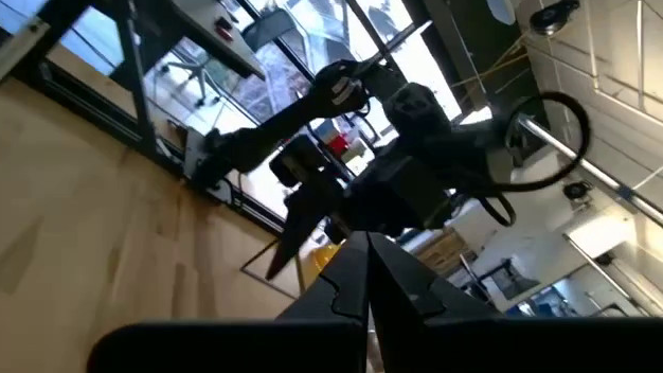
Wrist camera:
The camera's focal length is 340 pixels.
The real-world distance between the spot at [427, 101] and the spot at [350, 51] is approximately three hundred sixty-one centimetres.
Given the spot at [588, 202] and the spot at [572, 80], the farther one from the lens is the spot at [588, 202].
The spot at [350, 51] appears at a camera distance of three hundred sixty-eight centimetres.
